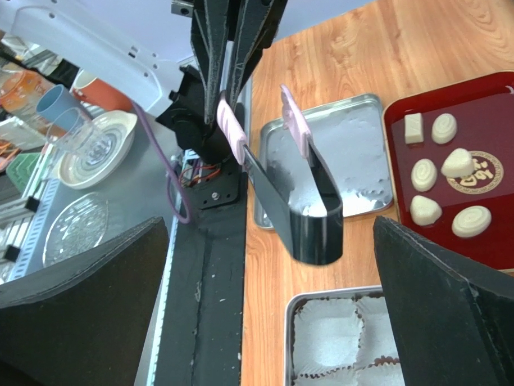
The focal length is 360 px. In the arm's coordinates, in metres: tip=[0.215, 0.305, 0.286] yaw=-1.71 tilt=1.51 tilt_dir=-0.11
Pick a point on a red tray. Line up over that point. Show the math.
Red tray: at (508, 134)
Spot straight below the gripper: (376, 346)
Offset right in the picture ≈ 0.179 m
Offset up in the picture ≈ 0.204 m
Picture right, in the arm's axes = (cos(yaw), sin(yaw)) = (cos(-1.71), sin(-1.71)) = (-0.139, -0.990)
Picture up, in the arm's axes = (-sin(yaw), cos(yaw)) = (0.990, -0.139)
Move = offset right × picture right + offset up × picture up = 0.179 × (-0.139, -0.990) + 0.204 × (0.990, -0.139) = (0.177, -0.206) m
Target = tip + move = (0.215, 0.305) + (0.177, -0.206) = (0.392, 0.099) m
Length of the move = √(0.177² + (-0.206)²) = 0.272 m
Lined up already (within 0.02 m)? 0.272 ≥ 0.02, so no
